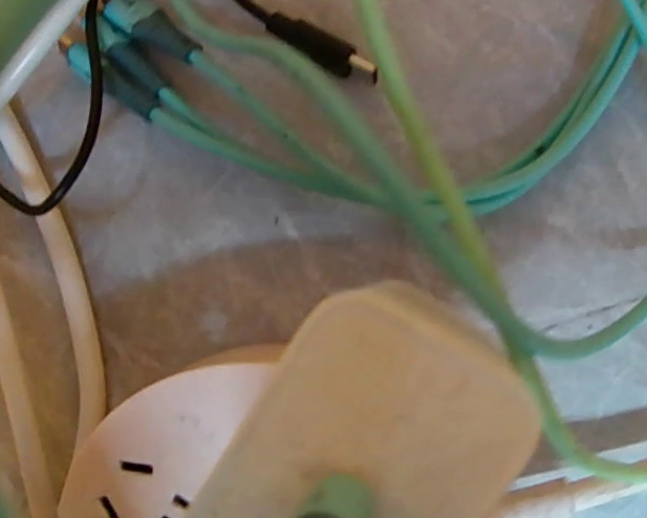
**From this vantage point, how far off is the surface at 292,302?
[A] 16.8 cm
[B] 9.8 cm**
A

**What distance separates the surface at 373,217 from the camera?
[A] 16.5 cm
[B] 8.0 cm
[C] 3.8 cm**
A

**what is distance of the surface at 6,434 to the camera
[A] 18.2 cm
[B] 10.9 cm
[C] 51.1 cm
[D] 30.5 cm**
A

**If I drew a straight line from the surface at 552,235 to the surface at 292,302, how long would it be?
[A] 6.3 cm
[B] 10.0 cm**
A

